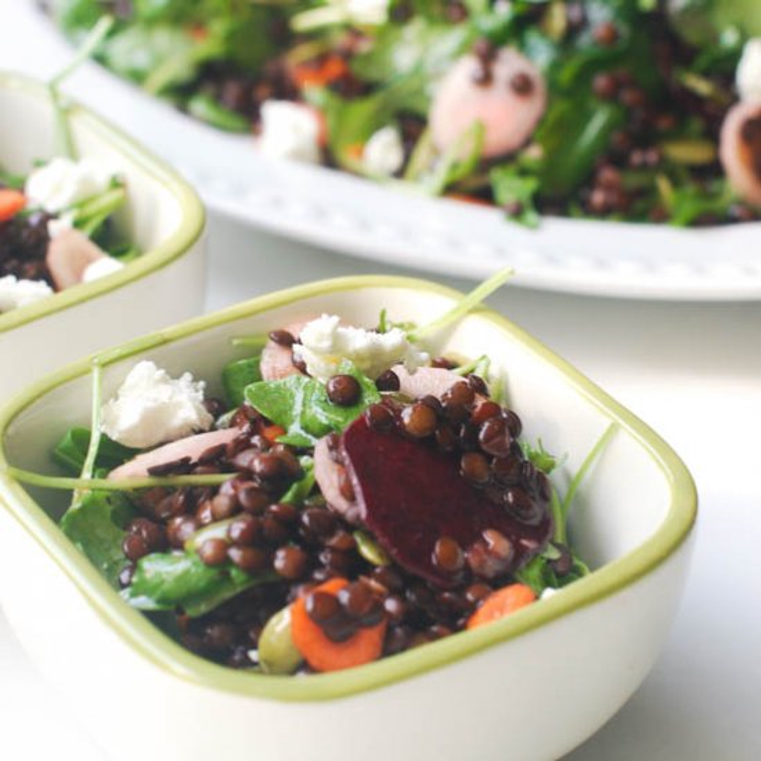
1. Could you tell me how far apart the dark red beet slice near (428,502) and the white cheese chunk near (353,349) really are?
I'd say 43 mm.
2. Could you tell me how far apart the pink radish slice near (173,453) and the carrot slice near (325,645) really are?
I'd say 62 mm.
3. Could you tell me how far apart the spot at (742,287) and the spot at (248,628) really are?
I'd say 207 mm.
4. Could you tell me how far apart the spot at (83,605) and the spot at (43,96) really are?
I'd say 225 mm.
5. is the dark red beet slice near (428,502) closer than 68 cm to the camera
yes
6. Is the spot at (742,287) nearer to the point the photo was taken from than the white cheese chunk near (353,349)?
no
